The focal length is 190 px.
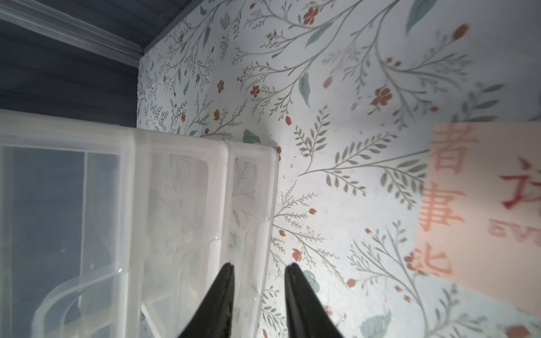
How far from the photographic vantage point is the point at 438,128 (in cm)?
12.3

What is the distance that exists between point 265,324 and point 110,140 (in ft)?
0.740

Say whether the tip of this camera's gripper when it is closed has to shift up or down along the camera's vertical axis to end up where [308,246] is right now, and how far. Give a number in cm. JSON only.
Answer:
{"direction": "down", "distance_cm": 2.2}

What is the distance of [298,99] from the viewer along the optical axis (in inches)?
7.56

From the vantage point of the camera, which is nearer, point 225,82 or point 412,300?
point 412,300

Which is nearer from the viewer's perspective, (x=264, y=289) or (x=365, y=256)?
(x=365, y=256)

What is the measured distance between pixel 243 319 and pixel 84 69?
66.0 centimetres

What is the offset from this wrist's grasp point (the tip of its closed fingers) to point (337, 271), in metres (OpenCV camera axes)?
(0.065, 0.035, 0.069)

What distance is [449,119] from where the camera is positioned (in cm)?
12.0

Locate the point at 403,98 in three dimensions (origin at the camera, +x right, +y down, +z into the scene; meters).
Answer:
(0.102, -0.045, 0.136)

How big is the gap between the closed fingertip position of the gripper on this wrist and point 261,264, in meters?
0.129

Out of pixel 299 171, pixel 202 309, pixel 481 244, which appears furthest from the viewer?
pixel 299 171

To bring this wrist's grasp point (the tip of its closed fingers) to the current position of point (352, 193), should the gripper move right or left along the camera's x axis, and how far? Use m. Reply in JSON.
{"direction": "right", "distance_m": 0.075}

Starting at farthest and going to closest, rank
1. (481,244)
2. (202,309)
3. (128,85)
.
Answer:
(128,85) → (481,244) → (202,309)

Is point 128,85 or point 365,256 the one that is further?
point 128,85

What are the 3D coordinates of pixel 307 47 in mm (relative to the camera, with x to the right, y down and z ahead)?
(45, -109, 186)

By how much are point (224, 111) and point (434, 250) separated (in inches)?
10.01

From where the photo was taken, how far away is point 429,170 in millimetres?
126

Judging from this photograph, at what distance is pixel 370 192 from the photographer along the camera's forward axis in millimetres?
149

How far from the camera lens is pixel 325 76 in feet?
0.571

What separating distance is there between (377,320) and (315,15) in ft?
0.817

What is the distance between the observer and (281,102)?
0.677ft

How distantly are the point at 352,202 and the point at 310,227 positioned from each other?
4.7 centimetres

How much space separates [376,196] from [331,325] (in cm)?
11.2

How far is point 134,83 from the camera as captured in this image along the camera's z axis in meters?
0.584

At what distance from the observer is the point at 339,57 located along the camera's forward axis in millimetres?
166

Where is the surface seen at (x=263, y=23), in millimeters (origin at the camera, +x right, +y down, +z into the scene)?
(2, -157, 225)
